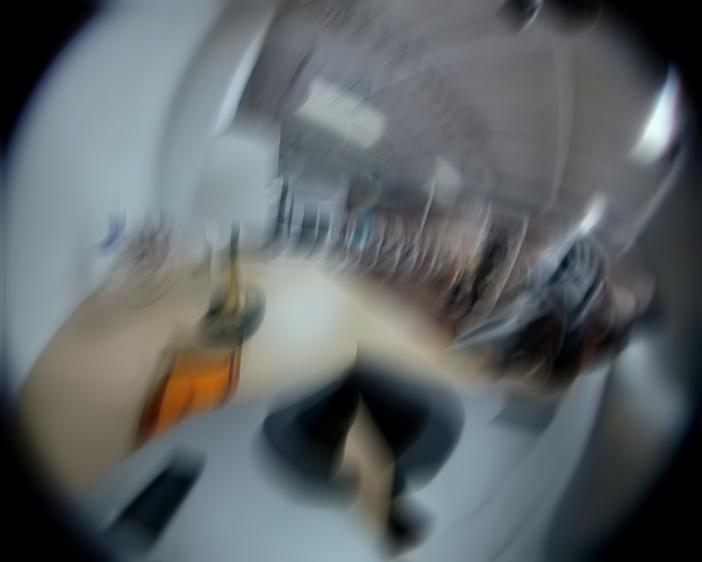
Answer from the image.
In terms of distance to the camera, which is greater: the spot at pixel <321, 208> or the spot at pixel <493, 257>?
The spot at pixel <321, 208> is farther.
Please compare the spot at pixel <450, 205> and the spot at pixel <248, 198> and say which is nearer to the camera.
I'd say the spot at pixel <248, 198>.
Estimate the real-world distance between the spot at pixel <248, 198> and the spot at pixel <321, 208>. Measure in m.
roughly 5.65 m
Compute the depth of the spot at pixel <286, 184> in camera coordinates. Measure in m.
It's about 4.93 m away.
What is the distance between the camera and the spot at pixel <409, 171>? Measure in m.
That's 3.97 m.
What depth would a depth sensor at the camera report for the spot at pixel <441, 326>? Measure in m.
Looks like 2.04 m.
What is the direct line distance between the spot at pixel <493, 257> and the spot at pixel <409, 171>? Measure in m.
I get 3.21 m.
